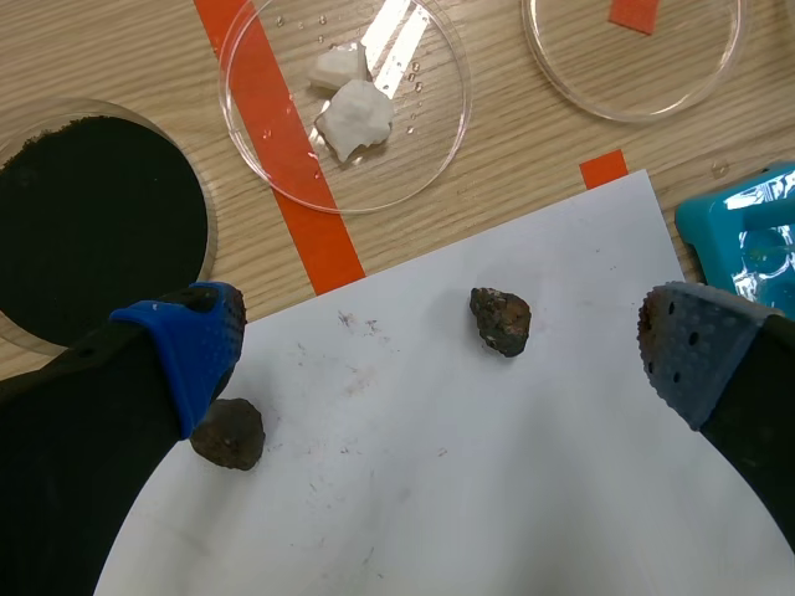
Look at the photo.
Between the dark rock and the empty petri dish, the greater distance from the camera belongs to the empty petri dish.
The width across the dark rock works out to 2.0 cm.
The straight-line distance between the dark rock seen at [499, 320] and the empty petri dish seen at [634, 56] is 12.7 cm.
